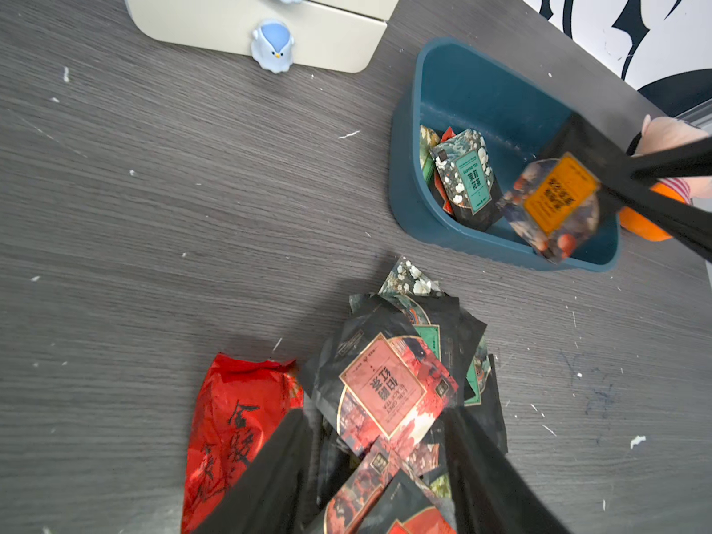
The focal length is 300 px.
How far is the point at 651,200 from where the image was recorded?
159 mm

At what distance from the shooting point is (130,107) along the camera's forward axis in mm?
200

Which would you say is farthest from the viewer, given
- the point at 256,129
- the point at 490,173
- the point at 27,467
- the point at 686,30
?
the point at 686,30

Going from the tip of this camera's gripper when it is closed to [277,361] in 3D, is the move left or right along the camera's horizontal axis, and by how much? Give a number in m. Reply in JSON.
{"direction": "left", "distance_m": 0.057}

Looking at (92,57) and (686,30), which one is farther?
(686,30)

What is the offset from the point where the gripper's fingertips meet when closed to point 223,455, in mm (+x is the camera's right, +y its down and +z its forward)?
(-75, 46, 69)

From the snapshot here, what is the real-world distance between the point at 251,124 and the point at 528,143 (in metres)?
0.302

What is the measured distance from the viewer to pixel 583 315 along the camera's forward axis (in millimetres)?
336

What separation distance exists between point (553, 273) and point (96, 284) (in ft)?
1.321

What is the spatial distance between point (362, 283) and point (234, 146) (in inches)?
5.28

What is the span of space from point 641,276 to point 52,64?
642 millimetres

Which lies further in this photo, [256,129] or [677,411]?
[677,411]

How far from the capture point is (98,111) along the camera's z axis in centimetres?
19.3

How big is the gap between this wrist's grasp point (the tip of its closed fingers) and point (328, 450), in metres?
0.112

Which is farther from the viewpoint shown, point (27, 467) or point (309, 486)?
point (309, 486)

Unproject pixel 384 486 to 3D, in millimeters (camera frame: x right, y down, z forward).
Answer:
(19, 128, 189)

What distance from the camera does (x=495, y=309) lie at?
28.6 cm

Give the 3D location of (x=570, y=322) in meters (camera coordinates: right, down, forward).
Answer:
(0.241, 0.059, 0.325)

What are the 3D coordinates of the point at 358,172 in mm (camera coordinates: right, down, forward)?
(3, -77, 257)

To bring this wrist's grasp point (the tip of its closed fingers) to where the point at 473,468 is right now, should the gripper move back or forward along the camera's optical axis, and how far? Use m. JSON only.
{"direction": "back", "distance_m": 0.026}

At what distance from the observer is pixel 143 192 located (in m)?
0.194

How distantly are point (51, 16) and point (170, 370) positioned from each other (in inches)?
8.66

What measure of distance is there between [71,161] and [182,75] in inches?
3.49

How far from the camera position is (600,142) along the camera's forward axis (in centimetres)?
19.4

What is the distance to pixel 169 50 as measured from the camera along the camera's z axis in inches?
8.52

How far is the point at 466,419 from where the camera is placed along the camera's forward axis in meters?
0.084

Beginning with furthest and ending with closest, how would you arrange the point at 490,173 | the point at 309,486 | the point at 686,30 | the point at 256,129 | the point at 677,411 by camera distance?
the point at 686,30, the point at 677,411, the point at 490,173, the point at 256,129, the point at 309,486
